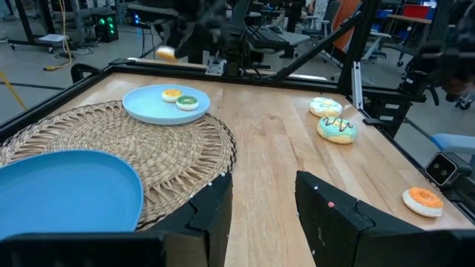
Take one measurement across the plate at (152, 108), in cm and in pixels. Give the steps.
True size ≈ 17.9 cm
Edges: (123, 104), (209, 104)
Size in the image = 209 - 123 = 86 px
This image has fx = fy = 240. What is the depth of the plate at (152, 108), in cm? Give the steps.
Depth = focal length * true size / size in the image = 240 * 17.9 / 86 = 50.0 cm
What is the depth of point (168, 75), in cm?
72.7
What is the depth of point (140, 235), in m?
0.035
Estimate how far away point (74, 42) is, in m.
3.528
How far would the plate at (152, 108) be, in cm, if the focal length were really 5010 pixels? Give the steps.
Depth = focal length * true size / size in the image = 5010 * 17.9 / 86 = 1042.8 cm
